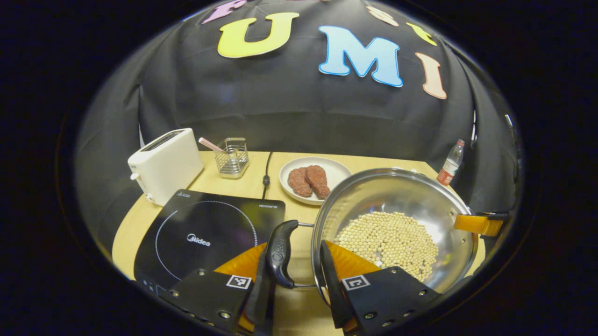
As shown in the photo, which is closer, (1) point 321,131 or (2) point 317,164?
(2) point 317,164

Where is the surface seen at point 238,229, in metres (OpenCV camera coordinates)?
(-0.105, 0.117, 0.227)

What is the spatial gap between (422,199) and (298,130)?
1.664 ft

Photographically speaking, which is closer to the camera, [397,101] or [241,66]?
[241,66]

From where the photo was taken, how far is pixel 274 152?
1.987 ft

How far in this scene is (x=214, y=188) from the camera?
395mm

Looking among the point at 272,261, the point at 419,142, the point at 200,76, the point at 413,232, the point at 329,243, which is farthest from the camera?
the point at 419,142

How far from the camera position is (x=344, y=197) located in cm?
19.5

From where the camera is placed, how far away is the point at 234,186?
1.346 ft

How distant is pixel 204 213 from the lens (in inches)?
9.75

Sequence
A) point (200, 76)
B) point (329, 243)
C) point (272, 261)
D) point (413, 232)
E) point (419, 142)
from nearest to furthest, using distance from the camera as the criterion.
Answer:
1. point (272, 261)
2. point (329, 243)
3. point (413, 232)
4. point (200, 76)
5. point (419, 142)

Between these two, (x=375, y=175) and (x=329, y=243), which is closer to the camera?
(x=329, y=243)

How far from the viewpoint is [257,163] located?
0.53 m

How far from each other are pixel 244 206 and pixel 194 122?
55.6 centimetres

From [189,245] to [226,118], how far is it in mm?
547

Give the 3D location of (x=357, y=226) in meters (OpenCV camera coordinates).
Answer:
(0.092, 0.101, 0.210)

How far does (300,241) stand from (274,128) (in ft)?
1.59

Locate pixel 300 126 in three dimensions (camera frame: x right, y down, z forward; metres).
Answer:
(0.003, -0.202, 0.574)

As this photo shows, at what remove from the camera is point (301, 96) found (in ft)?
1.65

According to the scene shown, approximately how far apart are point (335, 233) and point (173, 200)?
362 mm

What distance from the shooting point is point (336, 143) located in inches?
24.05

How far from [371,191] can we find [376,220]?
0.193 ft

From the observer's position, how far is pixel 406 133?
56.6 centimetres
